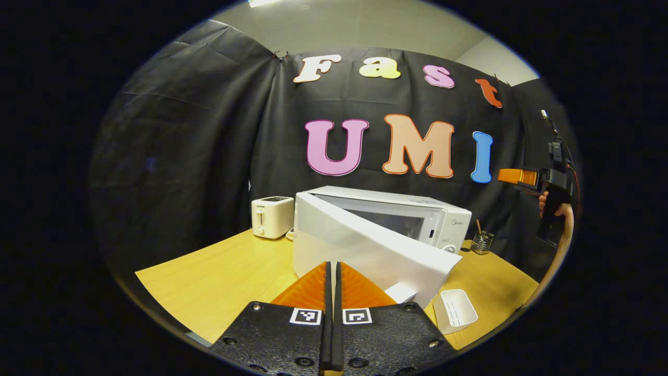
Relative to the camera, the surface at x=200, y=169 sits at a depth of 52.4 cm.
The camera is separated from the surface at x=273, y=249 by 51.1 cm.
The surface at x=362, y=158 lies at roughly 69.6 cm from the camera.
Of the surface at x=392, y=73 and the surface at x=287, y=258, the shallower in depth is the surface at x=287, y=258.
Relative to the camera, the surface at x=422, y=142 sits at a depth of 61.4 cm.
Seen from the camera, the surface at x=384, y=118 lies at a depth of 64.7 cm.
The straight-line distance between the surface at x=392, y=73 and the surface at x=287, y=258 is 107.4 cm.
